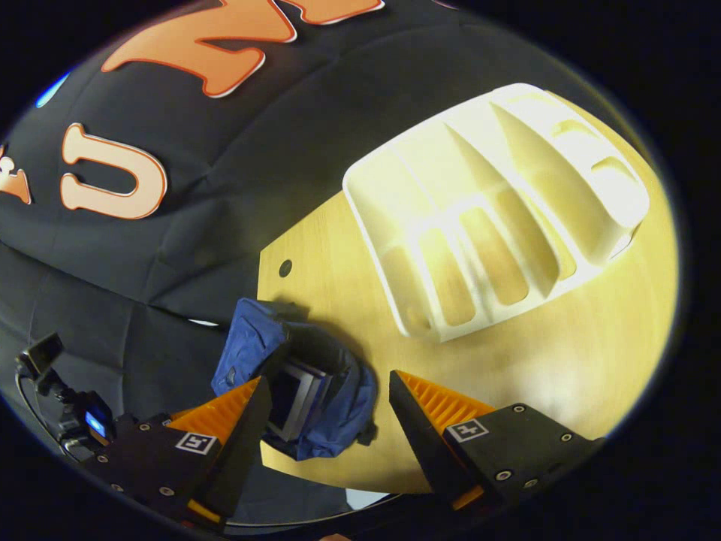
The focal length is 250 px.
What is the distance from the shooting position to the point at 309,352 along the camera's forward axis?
397 millimetres

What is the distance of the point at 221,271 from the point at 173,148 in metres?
0.499

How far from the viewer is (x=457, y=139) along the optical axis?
23.7 cm

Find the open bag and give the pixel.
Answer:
(300, 391)

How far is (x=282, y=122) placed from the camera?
0.301m

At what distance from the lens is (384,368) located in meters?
0.368

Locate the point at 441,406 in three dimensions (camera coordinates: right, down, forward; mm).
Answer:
(42, 70, 91)

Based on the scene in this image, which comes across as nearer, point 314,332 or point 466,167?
point 466,167

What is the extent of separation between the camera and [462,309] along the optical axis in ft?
1.052

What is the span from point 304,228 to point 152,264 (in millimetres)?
472

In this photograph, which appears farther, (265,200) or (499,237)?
(265,200)

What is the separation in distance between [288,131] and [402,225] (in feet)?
0.843

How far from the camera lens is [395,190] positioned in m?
0.310

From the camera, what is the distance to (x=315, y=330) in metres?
0.392

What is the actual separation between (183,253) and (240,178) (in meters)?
0.335

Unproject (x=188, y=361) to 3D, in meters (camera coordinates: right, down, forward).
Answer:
(-0.611, 0.382, 0.658)

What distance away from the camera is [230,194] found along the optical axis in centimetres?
43.6

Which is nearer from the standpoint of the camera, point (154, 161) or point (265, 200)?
point (154, 161)
